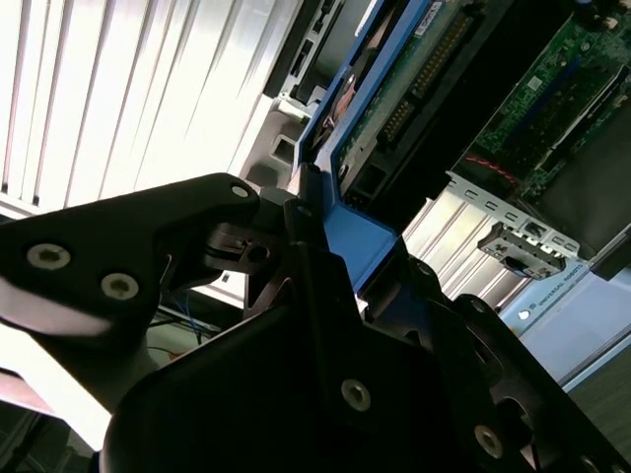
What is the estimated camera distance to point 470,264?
569 millimetres

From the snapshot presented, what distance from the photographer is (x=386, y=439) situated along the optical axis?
66mm

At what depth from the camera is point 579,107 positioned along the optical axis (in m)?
0.373

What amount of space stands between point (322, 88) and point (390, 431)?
260mm

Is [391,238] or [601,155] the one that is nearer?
[391,238]

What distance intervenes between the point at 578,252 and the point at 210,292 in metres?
0.479

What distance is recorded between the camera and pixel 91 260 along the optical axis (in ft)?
0.234

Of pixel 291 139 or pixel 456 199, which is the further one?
pixel 456 199

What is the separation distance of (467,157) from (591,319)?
43.3 cm

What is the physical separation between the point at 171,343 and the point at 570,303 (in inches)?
57.08

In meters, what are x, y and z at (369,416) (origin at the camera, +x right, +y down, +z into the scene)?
(0.009, 0.031, 0.066)

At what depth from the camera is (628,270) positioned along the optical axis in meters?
0.536

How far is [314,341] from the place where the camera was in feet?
0.242

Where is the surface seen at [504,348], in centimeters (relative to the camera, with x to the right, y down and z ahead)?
(5.4, 3.3, 11.1)

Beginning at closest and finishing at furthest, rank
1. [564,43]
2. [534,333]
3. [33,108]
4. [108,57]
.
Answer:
[564,43]
[108,57]
[33,108]
[534,333]

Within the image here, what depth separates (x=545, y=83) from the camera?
0.422m

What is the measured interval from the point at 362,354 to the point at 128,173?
51.0cm

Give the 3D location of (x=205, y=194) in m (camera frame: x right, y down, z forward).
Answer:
(-0.029, -0.010, 0.102)

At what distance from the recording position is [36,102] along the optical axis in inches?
18.25

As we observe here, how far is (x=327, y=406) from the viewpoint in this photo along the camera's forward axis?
0.208 ft

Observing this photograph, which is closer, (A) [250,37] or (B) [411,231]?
(A) [250,37]

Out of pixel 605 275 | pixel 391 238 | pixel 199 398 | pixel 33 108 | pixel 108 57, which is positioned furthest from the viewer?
pixel 33 108
